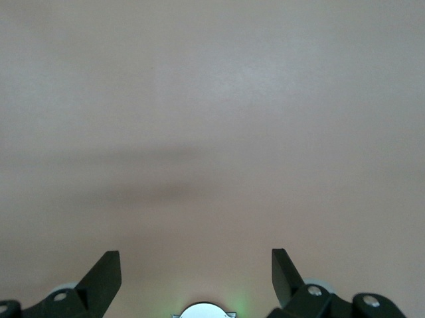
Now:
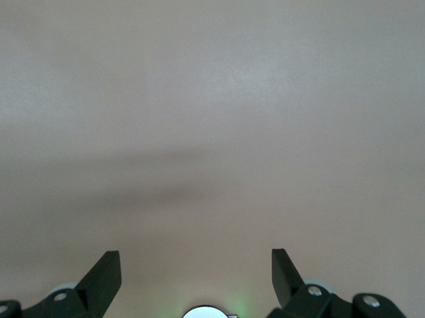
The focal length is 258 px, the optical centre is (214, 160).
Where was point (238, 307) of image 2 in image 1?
[237, 305]
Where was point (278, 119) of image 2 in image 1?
[284, 118]
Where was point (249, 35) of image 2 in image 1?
[258, 33]
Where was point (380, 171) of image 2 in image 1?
[383, 173]
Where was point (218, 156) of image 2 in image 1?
[223, 153]
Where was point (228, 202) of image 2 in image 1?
[232, 200]
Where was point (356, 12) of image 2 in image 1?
[367, 14]
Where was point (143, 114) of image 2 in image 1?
[149, 109]
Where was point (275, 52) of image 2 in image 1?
[284, 51]
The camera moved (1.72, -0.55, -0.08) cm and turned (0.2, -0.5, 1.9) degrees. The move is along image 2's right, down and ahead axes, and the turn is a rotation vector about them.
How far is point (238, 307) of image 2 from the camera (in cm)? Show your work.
Match in image 1: (237, 305)
Lens distortion: small
Without the rotation = (237, 305) rotated by (-0.2, 0.5, -1.9) degrees = (244, 305)
Shift in x = 244 − 238 = 6 px, too small to triangulate
Depth by eye ≈ 72.2 cm
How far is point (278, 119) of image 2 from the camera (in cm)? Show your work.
Match in image 1: (284, 118)
Lens distortion: small
Without the rotation = (284, 118) rotated by (-0.2, 0.5, -1.9) degrees = (285, 116)
Shift in x = 285 − 278 = 7 px, too small to triangulate
Depth by eye ≈ 62.7 cm
